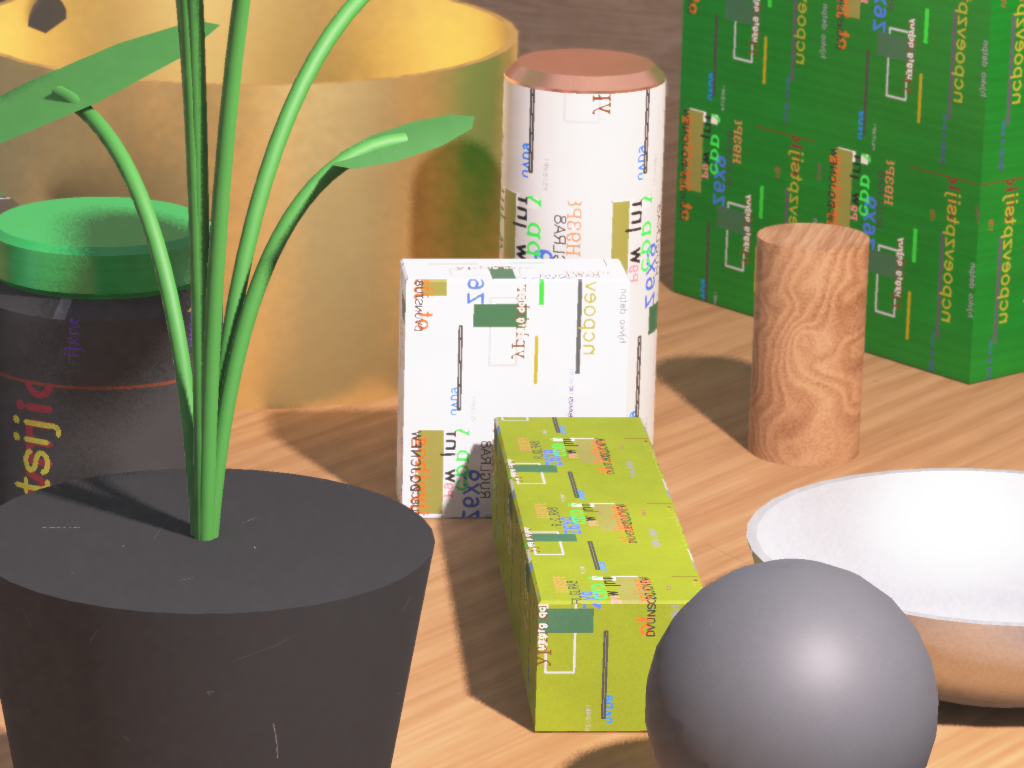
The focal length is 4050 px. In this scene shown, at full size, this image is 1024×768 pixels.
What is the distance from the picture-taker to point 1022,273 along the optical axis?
1458mm

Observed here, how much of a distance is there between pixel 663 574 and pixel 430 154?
0.319m

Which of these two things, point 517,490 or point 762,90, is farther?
point 762,90

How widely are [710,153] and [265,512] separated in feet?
1.945

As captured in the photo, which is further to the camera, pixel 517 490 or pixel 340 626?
pixel 517 490

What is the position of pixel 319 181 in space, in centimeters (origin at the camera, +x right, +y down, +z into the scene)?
(-4.5, -4.7, 94.2)

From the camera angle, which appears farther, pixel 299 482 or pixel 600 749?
pixel 600 749

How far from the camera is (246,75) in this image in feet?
5.135

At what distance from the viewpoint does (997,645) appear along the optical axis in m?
1.093

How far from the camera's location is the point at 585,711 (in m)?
1.108

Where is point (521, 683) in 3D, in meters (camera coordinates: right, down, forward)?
(0.003, 0.085, 1.147)

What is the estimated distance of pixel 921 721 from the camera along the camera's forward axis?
100.8cm

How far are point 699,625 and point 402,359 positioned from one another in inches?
11.53

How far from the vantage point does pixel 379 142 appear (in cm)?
94.6

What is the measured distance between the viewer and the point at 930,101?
1445 mm

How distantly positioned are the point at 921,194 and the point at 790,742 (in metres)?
0.496

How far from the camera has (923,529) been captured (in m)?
1.218
